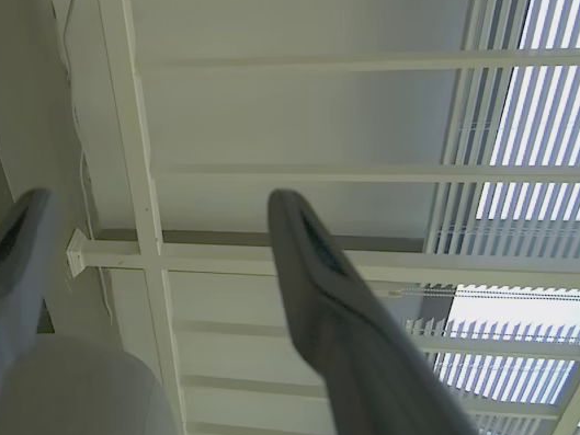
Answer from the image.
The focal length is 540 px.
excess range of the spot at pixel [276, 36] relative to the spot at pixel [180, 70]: 22.4 cm
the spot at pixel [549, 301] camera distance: 120.9 cm
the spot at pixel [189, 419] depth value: 139.8 cm
